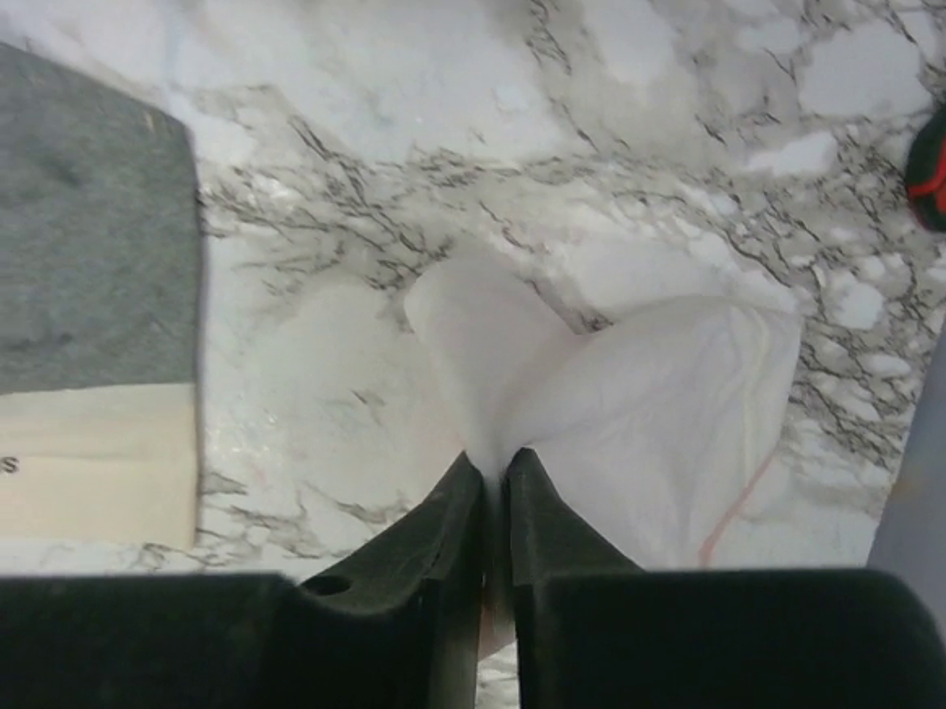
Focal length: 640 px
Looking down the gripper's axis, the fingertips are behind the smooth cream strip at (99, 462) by 6.4 cm.
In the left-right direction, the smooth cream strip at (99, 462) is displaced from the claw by 17.3 cm left.
